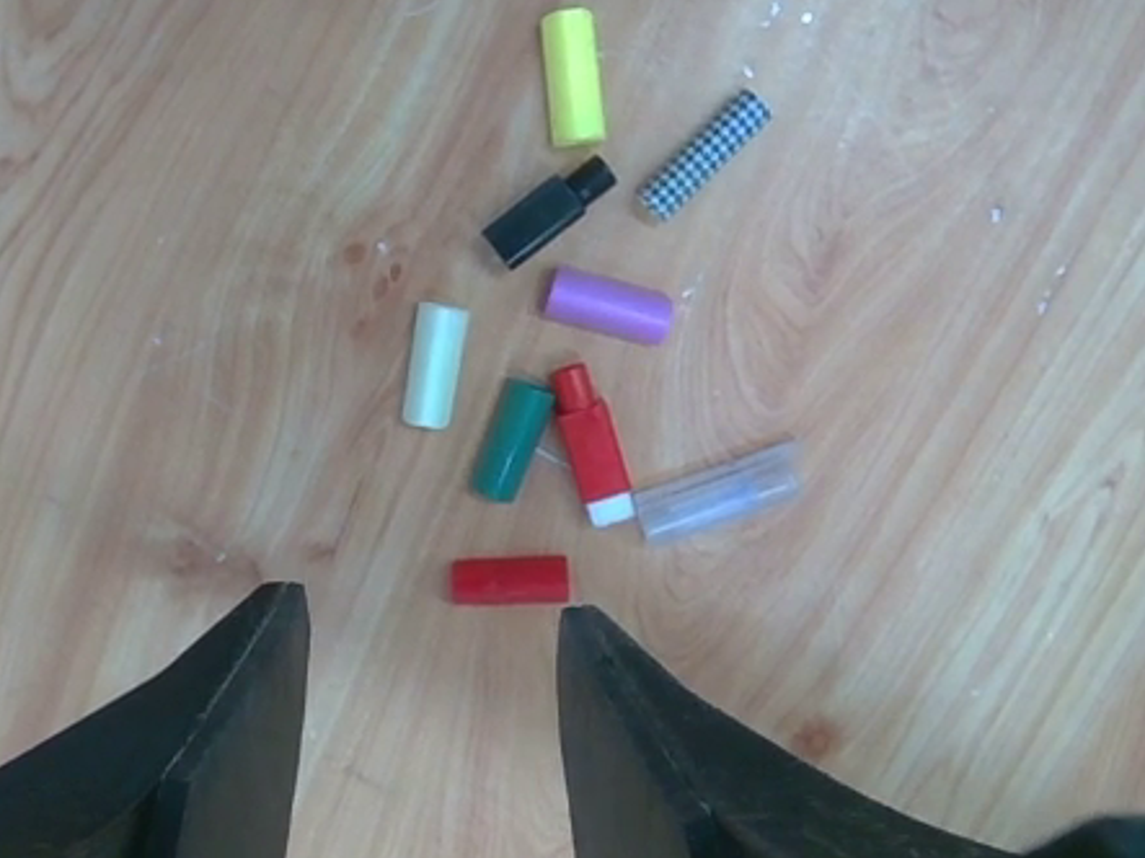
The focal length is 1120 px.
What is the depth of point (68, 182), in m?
0.28
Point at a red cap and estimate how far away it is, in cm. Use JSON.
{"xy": [510, 580], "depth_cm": 28.8}
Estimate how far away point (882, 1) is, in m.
0.26
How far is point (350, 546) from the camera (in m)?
0.30
